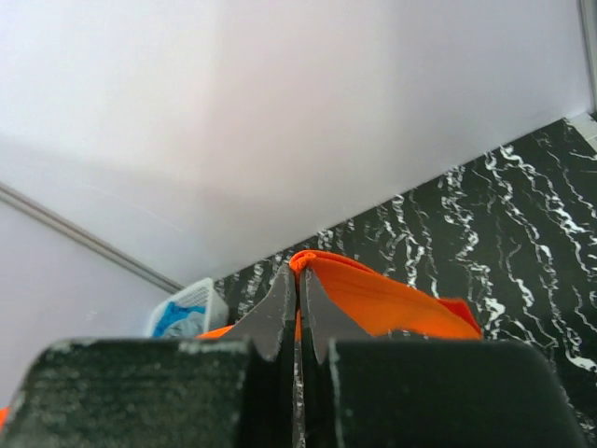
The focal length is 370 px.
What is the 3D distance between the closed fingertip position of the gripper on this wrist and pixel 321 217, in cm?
82.0

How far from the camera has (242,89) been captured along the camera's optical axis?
698 mm

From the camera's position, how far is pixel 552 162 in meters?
0.70

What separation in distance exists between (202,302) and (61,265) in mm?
377

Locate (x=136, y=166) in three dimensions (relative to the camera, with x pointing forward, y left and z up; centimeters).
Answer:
(83.3, 38.0, 14.1)

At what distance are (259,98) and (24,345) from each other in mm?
750

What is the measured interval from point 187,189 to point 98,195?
225 millimetres

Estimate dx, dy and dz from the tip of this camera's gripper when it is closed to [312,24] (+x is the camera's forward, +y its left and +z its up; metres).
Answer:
(0.465, -0.020, 0.363)

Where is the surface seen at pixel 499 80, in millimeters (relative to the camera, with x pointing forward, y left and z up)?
(689, -376, 281)

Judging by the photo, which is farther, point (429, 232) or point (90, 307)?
point (90, 307)

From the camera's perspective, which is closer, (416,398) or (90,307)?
(416,398)

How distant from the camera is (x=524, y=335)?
565 mm

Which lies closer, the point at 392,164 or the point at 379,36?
the point at 379,36

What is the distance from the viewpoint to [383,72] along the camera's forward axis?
677 mm

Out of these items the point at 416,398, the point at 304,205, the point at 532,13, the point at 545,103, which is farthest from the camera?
the point at 304,205

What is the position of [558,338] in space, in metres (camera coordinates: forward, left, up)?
(0.536, -0.380, -0.164)

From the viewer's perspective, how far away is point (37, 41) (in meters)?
0.63

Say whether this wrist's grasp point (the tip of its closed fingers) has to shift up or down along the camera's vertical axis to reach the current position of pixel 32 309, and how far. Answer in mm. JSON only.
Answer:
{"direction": "down", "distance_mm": 171}

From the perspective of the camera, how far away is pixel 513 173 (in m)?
0.74

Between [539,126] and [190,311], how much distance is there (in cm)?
97.8

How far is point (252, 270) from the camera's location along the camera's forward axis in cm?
110.1

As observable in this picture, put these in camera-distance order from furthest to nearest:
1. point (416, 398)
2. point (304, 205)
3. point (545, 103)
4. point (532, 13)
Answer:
point (304, 205) → point (545, 103) → point (532, 13) → point (416, 398)

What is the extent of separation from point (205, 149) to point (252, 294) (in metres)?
0.44

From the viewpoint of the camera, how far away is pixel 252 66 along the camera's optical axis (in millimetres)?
666

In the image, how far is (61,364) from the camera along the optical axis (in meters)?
0.03

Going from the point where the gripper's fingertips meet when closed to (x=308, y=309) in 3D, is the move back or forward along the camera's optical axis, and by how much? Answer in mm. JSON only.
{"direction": "back", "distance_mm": 51}

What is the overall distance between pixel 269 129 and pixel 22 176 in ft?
1.97
